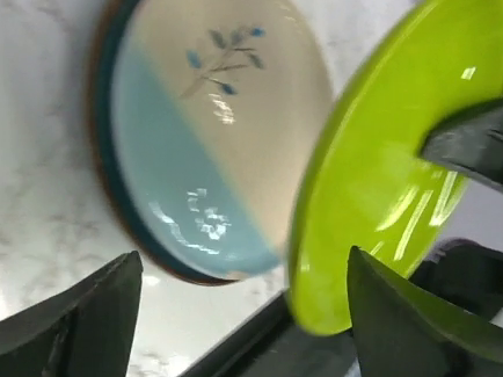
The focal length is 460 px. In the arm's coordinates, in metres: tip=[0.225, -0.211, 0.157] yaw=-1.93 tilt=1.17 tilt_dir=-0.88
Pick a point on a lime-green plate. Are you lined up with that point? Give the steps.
Lime-green plate: at (373, 197)
Going straight down, the gripper lands at: (34, 248)
Offset right in the image ≈ 0.082 m
Offset up in the image ≈ 0.024 m
Image right, in the arm's axes = (cos(yaw), sin(yaw)) = (cos(-1.93), sin(-1.93)) = (-0.352, -0.936)
Image up, in the arm's axes = (-sin(yaw), cos(yaw)) = (0.936, -0.352)
Move = offset right * image right + offset up * image up = 0.082 * (-0.352, -0.936) + 0.024 * (0.936, -0.352) = (-0.006, -0.085) m
New position = tip + move = (0.225, -0.211) + (-0.006, -0.085) = (0.219, -0.296) m
Distance to move = sqrt((-0.006)^2 + (-0.085)^2) = 0.085 m
Lined up (within 0.02 m)? 0.085 >= 0.02, so no
